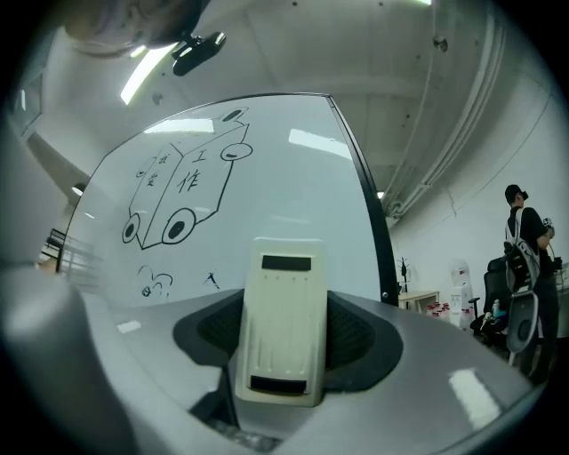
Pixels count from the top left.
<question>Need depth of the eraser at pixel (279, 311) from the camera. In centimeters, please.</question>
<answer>~7.2 centimeters</answer>
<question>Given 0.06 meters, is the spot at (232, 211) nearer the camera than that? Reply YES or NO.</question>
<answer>NO</answer>
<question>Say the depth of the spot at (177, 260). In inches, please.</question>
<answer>~4.7 inches</answer>
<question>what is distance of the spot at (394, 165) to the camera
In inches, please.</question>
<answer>~81.2 inches</answer>
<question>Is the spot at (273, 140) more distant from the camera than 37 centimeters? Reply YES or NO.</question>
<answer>NO</answer>
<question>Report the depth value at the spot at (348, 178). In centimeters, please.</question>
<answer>~15.3 centimeters</answer>
